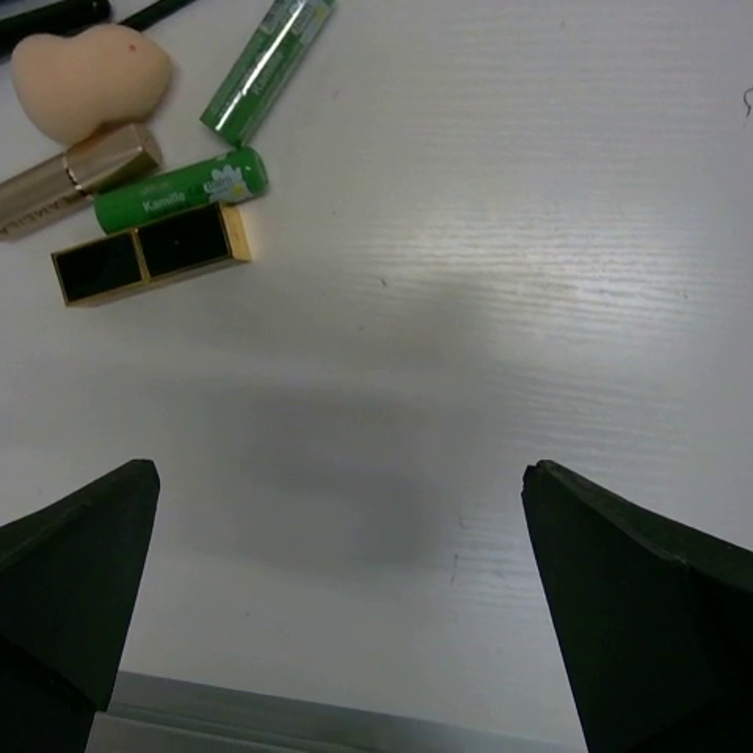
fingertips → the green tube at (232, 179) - 13.8 cm
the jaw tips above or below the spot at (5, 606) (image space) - above
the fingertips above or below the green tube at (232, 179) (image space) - below
